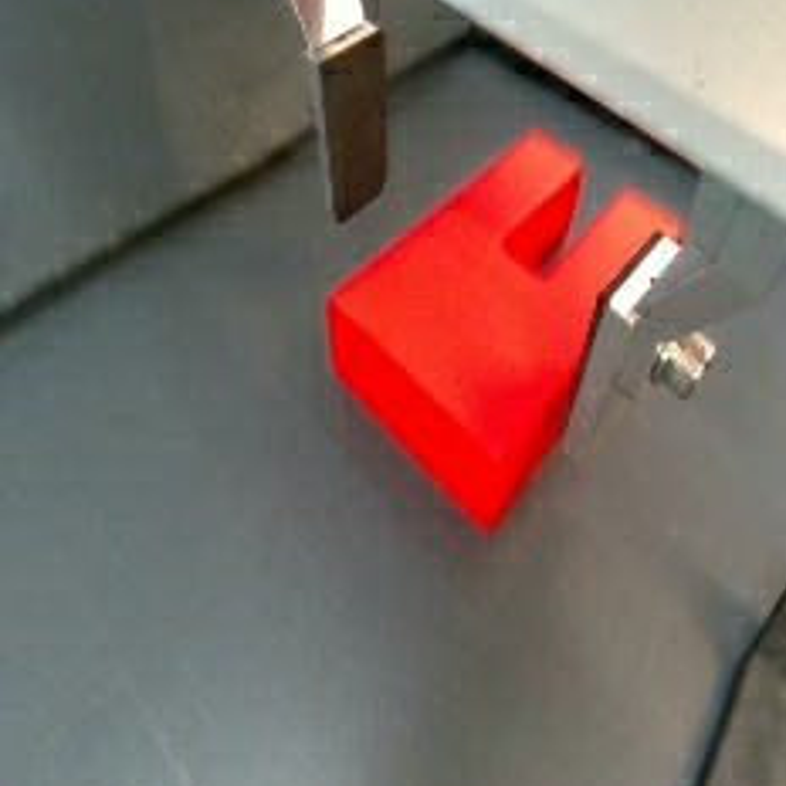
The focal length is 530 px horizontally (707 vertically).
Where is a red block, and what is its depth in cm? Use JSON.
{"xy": [469, 347], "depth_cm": 14.3}
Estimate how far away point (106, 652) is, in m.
0.12
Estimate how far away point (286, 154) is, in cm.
22.5
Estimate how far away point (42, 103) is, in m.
0.17
